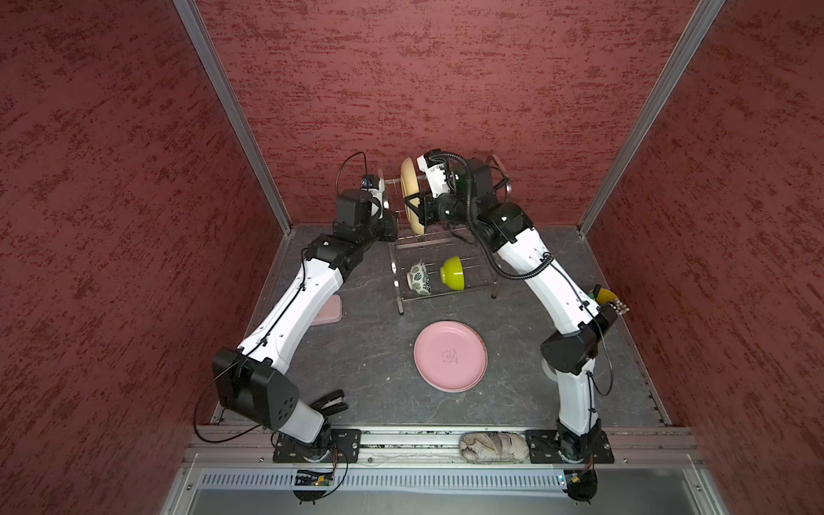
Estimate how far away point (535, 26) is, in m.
0.744
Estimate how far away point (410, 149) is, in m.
0.994
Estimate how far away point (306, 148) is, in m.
1.004
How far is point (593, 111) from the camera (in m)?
0.911
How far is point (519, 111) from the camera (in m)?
0.901
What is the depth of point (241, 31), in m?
0.760
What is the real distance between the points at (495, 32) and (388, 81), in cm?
28.9
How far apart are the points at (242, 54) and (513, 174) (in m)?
0.853
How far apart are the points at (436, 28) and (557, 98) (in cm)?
38.5
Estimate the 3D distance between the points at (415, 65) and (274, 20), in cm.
34.7
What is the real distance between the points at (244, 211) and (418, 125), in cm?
60.3
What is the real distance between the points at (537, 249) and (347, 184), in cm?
78.6
